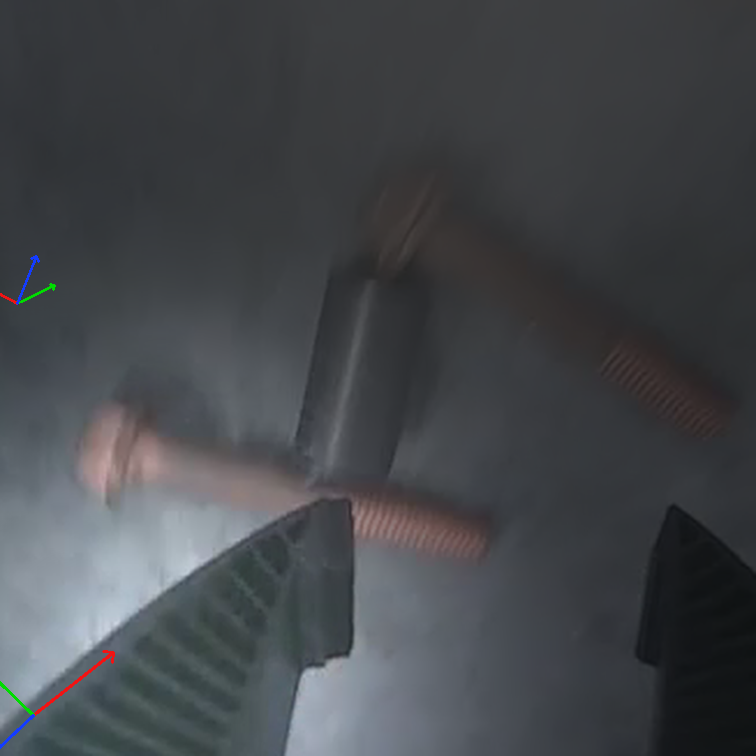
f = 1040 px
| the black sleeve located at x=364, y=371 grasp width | 1.8 cm. |
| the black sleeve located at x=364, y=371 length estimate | 3.6 cm. |
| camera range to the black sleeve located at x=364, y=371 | 17.1 cm. |
